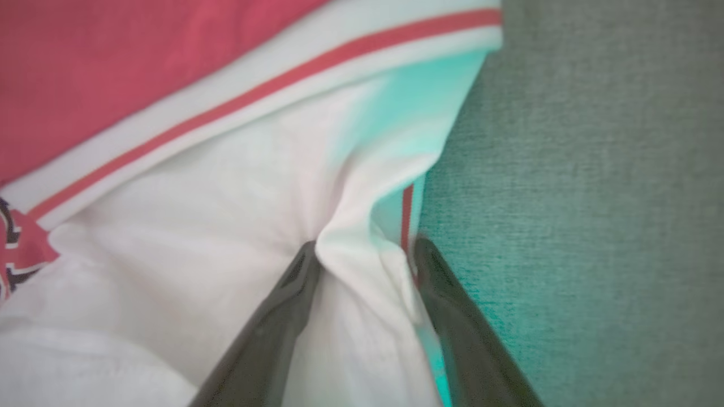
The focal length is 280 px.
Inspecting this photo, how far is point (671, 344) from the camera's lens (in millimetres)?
93
